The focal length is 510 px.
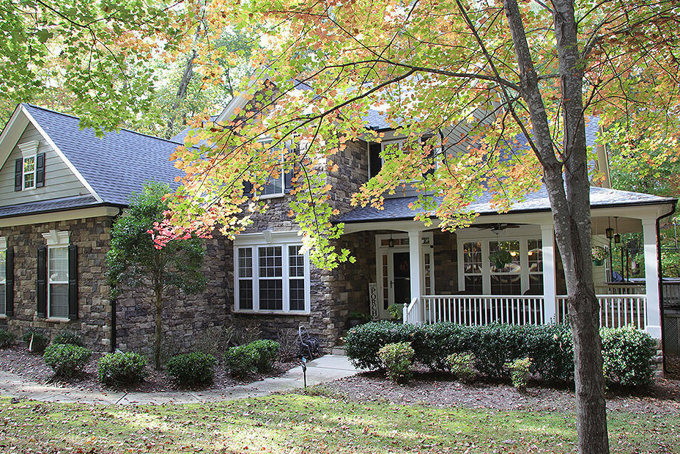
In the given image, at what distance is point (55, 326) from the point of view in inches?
470

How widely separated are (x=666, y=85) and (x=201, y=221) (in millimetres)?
6009

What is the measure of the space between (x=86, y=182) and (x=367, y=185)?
7797 mm

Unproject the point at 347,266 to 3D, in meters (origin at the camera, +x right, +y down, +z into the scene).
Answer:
(0.19, 1.03, 13.18)

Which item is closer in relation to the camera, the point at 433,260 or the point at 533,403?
the point at 533,403

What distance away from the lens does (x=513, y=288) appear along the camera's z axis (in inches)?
522

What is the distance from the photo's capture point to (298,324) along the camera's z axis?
42.1 feet

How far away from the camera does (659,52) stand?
240 inches

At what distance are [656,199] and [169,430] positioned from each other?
892 cm

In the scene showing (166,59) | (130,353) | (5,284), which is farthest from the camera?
(5,284)

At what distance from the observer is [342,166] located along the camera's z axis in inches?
512

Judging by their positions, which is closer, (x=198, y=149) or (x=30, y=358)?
(x=198, y=149)

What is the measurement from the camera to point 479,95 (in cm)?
603

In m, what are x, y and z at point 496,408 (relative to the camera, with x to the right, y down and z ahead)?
(2.34, 2.73, 7.78)

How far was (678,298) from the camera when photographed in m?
13.3

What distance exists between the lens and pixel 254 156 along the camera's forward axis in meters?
5.05

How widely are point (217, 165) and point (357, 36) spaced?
102 inches

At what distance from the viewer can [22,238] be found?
12982mm

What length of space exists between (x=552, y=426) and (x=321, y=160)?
7751 mm

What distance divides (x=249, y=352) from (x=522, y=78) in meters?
7.49

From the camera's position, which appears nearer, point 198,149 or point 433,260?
point 198,149

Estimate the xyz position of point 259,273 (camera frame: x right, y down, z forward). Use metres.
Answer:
(-2.15, 1.24, 13.47)

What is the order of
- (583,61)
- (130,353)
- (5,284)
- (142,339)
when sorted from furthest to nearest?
(5,284), (142,339), (130,353), (583,61)
